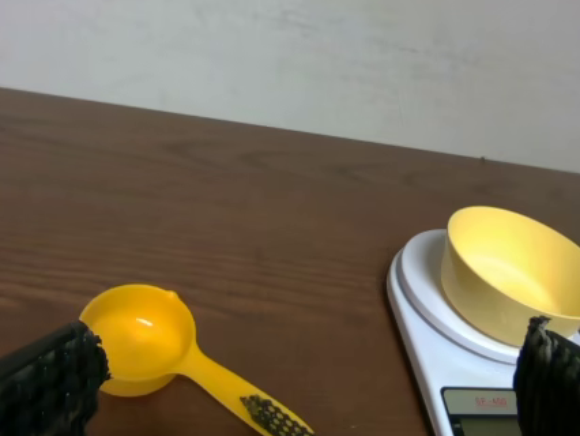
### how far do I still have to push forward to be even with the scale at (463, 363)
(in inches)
Approximately 5.8 inches

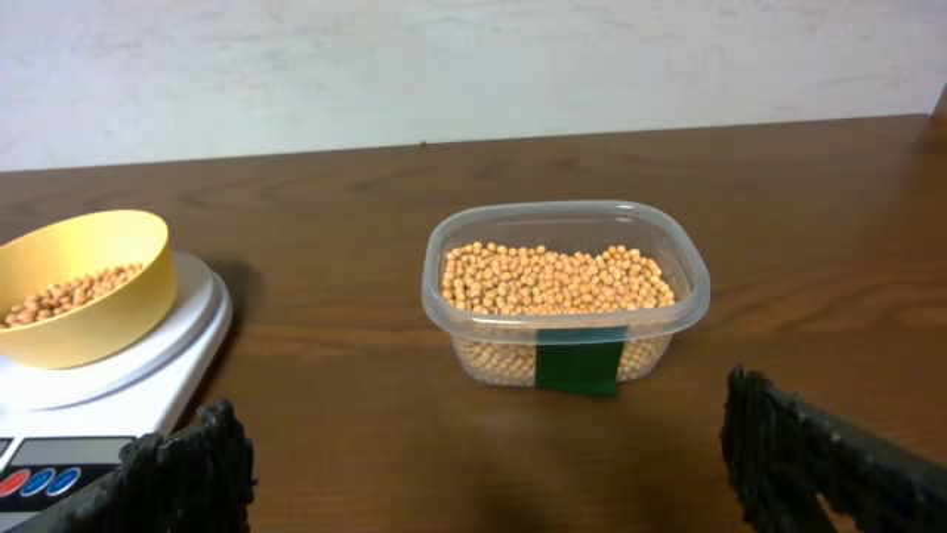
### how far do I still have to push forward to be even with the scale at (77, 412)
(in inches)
Approximately 5.6 inches

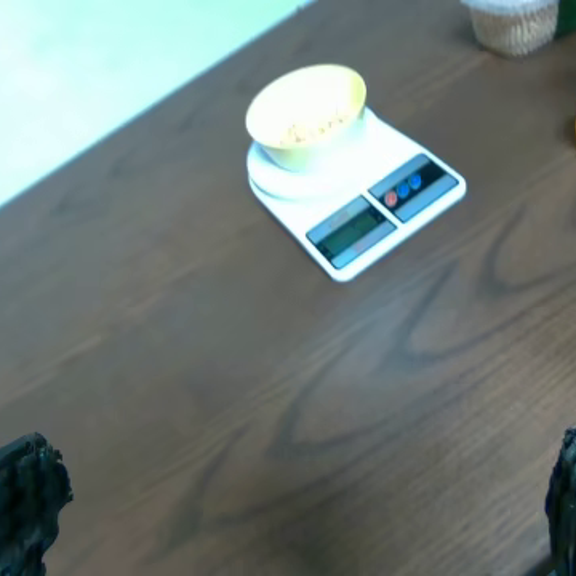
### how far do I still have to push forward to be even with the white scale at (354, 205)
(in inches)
Approximately 15.8 inches

